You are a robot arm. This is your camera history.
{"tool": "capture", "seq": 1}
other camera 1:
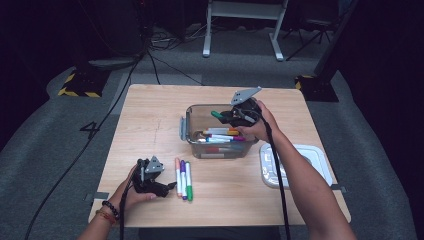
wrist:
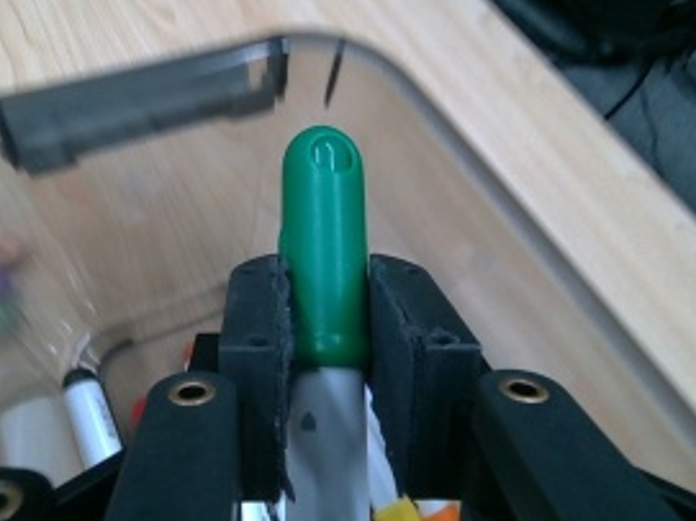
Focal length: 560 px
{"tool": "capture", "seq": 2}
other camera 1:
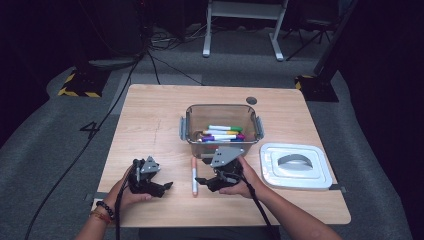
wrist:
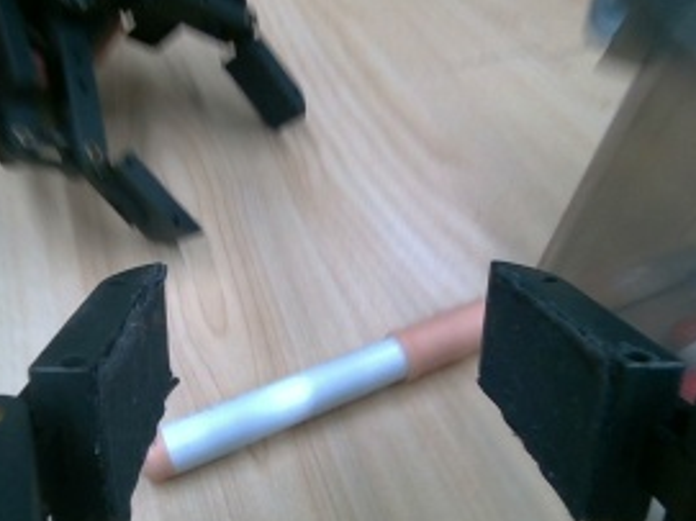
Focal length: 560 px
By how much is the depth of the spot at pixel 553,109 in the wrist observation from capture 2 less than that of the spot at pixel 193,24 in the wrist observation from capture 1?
7.1 centimetres
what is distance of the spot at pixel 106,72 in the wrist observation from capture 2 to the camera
~27.3 centimetres
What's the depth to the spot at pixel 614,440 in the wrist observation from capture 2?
~7.3 centimetres
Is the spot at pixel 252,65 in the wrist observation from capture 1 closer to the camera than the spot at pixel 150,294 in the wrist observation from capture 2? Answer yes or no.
No
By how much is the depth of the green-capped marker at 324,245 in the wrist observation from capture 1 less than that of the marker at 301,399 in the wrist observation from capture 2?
5.9 centimetres
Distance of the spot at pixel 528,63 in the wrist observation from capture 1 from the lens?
~43.0 centimetres
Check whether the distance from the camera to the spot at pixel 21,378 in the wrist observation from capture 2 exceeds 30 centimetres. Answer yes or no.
No
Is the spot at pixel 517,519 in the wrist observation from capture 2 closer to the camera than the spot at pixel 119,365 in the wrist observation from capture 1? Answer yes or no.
Yes
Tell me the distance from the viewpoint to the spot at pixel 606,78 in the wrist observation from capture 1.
~159.2 centimetres
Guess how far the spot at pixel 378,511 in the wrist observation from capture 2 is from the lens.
~17.2 centimetres
